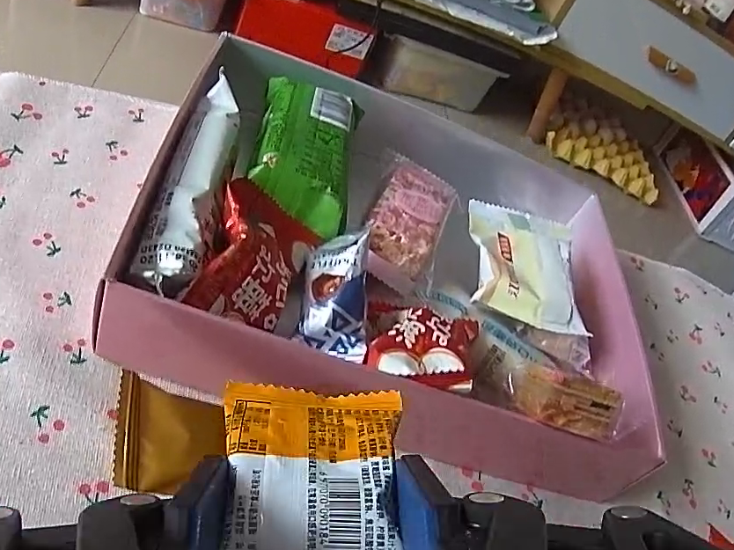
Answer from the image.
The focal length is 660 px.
> A graduated filter darkens the photo progressively toward its top edge. Which of the yellow packet at column 308, row 537 or the green packet at column 304, row 143 gets darkened more?
The green packet
> Trimming the image from the bottom edge upward, which of the green packet at column 304, row 143 or the red packet at column 245, row 282 stays visible longer?
The green packet
> Under the rule 'ignore the yellow packet at column 308, row 537 unless it is the farther of it and the red packet at column 245, row 282 from the lens', is the yellow packet at column 308, row 537 ignored?
Yes
